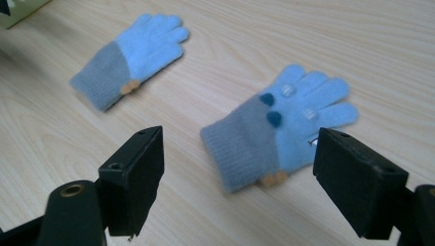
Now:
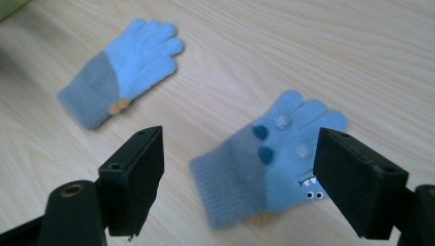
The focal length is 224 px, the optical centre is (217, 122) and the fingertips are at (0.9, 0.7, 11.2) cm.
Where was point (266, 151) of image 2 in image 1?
[274, 114]
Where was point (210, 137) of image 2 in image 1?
[218, 110]
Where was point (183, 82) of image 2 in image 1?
[190, 64]
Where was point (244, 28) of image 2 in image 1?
[244, 16]
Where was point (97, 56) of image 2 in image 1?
[108, 45]
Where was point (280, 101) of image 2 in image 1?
[284, 74]
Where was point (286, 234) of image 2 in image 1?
[300, 192]
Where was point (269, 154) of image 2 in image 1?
[277, 117]
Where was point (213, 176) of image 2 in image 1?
[225, 140]
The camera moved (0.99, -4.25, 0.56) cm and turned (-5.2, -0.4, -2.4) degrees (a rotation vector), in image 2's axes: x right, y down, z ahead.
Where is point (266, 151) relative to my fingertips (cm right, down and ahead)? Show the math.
Match in image 1: (274, 114)
Lens distortion: small
With the camera's turn undone = (274, 114) rotated by (5.2, 0.4, 2.4) degrees = (277, 96)
Disparity in y = 96 − 151 = -55 px
Pixels from centre = 96 − 122 = -26 px
Depth = (focal length × move down − pixels from centre × move ahead) / disparity = (224 × (-4.25) − (-26) × 0.56) / (-55) = (-952 − (-14.56)) / (-55) = -937.44 / (-55) = 17.0 cm
Right of the camera = (x − centre x) × depth / focal length = (266 − 217) × 17.0 / 224 = 3.7 cm
Down from the camera = (y − centre y) × depth / focal length = (151 − 122) × 17.0 / 224 = 2.2 cm
Offset = (right, down, depth) − fingertips = (3.7, 2.2, 17.0) − (0.9, 0.7, 11.2) = (2.8, 1.5, 5.8) cm
Between the fingers? no
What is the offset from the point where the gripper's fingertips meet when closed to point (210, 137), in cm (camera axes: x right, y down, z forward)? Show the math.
Match in image 1: (218, 110)
Lens distortion: small
With the camera's turn undone = (218, 110) rotated by (5.2, 0.4, 2.4) degrees = (221, 90)
Disparity in y = 90 − 137 = -47 px
Pixels from centre = 90 − 122 = -32 px
Depth = (focal length × move down − pixels from centre × move ahead) / disparity = (224 × (-4.25) − (-32) × 0.56) / (-47) = (-952 − (-17.92)) / (-47) = -934.08 / (-47) = 19.9 cm
Right of the camera = (x − centre x) × depth / focal length = (210 − 217) × 19.9 / 224 = -0.6 cm
Down from the camera = (y − centre y) × depth / focal length = (137 − 122) × 19.9 / 224 = 1.3 cm
Offset = (right, down, depth) − fingertips = (-0.6, 1.3, 19.9) − (0.9, 0.7, 11.2) = (-1.5, 0.6, 8.7) cm
Between the fingers? no
